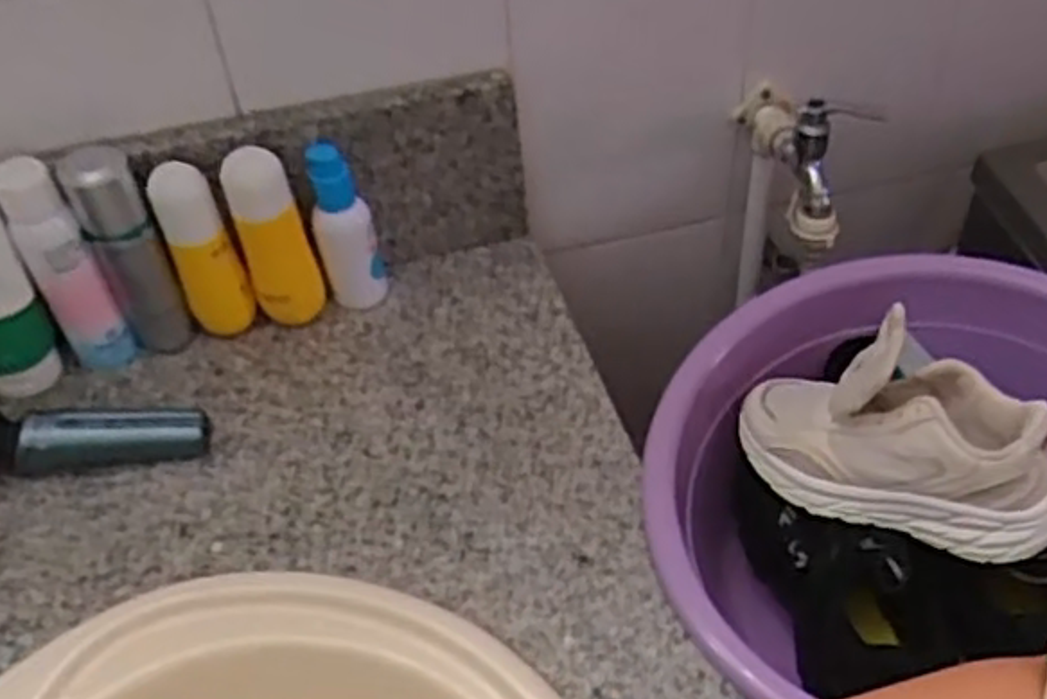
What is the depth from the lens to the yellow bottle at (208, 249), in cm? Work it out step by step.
Edge pixels: (169, 160), (235, 338)
True size across the view ≈ 13.9 cm
Size in the image = √((235 − 169)² + (338 − 160)²) = 190 px
Focal length ≈ 1100 px
Depth = focal length × true size ÷ size in the image = 1100 × 13.9 ÷ 190 = 80.5 cm
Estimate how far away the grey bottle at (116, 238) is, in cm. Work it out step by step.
Edge pixels: (85, 146), (175, 354)
True size across the view ≈ 16.3 cm
Size in the image = √((175 − 85)² + (354 − 146)²) = 227 px
Depth = focal length × true size ÷ size in the image = 1100 × 16.3 ÷ 227 = 79.0 cm
